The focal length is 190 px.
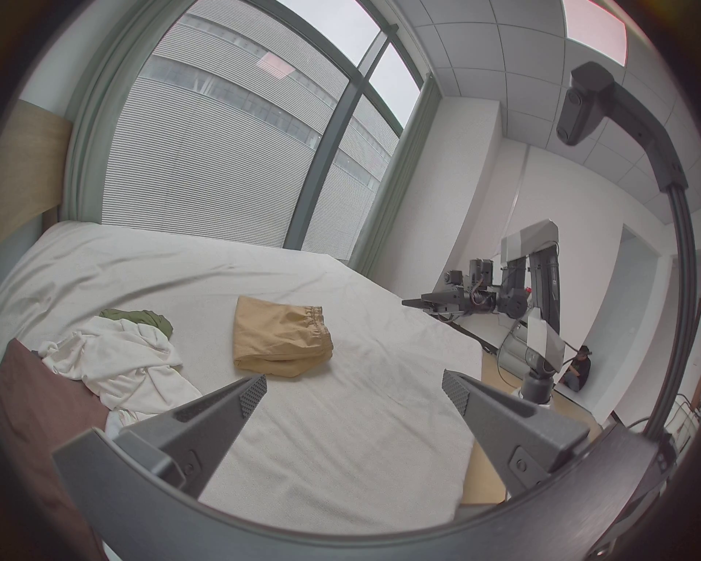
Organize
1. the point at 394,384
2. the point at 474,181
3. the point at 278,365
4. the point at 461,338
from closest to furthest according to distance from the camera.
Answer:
the point at 278,365 < the point at 394,384 < the point at 461,338 < the point at 474,181

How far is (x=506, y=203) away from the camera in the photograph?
192.6 centimetres

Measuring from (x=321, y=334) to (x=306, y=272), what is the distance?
647 millimetres

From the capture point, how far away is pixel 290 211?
1.459m

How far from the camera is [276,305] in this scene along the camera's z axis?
547 millimetres

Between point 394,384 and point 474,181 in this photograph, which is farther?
point 474,181

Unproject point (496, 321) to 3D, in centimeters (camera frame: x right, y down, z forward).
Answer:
(194.2, 54.8, 210.0)

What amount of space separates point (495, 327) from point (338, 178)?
261.1 cm

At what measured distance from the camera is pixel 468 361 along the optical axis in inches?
28.37

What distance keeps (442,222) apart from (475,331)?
155.2cm

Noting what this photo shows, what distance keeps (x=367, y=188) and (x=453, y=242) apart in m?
1.056

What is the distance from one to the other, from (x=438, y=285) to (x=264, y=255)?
171.6cm

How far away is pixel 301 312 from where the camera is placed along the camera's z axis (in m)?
0.511

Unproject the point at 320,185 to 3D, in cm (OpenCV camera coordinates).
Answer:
(-23.7, -74.9, 138.6)

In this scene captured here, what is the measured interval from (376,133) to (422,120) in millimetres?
682

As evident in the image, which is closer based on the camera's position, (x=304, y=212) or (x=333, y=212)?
(x=304, y=212)

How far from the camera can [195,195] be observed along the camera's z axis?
874mm

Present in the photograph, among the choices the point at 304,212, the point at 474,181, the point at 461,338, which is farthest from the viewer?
the point at 474,181

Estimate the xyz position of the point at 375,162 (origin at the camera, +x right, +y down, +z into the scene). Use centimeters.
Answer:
(25.5, -120.7, 172.7)

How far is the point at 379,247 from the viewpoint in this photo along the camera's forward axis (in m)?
2.168

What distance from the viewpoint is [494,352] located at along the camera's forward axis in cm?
209.2

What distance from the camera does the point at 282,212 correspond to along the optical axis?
1405mm

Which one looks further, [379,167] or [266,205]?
[379,167]
